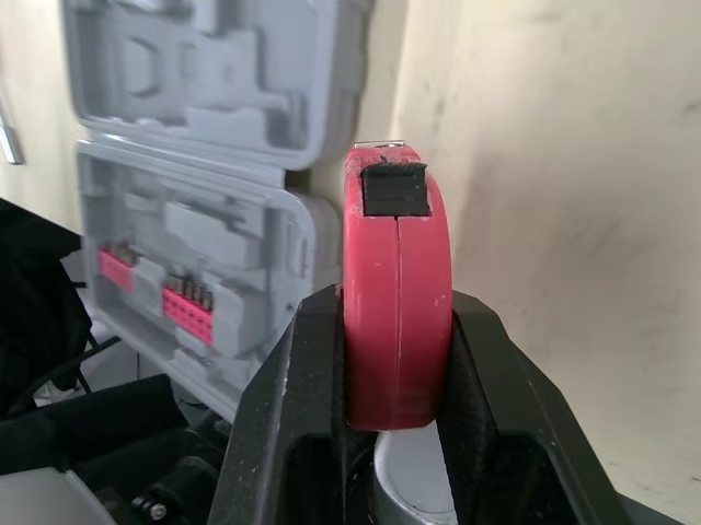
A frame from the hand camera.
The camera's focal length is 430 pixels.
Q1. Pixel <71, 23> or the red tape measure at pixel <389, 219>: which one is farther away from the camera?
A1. pixel <71, 23>

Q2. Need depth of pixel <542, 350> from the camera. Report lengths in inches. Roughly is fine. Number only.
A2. 5

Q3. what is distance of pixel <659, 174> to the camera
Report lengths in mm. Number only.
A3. 108

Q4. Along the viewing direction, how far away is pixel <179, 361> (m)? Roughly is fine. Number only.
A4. 0.22

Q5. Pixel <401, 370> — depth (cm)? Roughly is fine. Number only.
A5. 7

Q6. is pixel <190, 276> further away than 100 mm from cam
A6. yes

